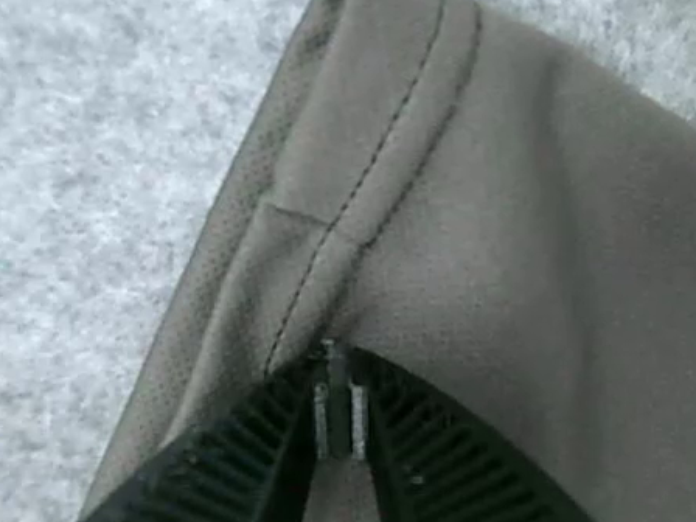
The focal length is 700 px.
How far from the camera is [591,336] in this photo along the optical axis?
0.12 metres

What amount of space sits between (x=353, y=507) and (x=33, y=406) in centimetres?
5.4

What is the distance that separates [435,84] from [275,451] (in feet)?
0.19

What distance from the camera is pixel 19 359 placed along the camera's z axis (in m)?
0.12

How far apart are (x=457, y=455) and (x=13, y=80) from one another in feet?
0.28

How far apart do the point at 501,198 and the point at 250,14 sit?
0.05 meters

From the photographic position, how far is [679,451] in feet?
0.41

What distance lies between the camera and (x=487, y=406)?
118mm

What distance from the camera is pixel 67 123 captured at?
0.11 metres

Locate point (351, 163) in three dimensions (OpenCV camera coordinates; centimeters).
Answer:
(0.1, -1.5, 10.7)

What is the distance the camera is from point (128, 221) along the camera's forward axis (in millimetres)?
113

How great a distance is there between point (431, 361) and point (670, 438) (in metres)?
0.05

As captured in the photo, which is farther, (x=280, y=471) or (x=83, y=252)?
(x=83, y=252)

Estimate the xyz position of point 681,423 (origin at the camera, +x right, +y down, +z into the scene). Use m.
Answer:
(0.058, 0.028, 0.123)

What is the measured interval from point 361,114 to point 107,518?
0.06m

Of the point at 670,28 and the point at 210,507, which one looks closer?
the point at 210,507

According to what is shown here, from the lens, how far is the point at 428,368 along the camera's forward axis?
0.12 metres

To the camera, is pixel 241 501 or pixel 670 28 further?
pixel 670 28

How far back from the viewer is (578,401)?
0.12 meters

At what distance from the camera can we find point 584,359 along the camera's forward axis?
119 mm

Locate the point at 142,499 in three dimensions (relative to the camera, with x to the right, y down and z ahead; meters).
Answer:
(-0.025, 0.029, 0.087)
